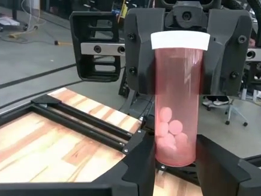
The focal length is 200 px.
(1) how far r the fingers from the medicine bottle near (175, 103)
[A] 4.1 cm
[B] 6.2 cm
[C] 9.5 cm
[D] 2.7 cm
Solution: D
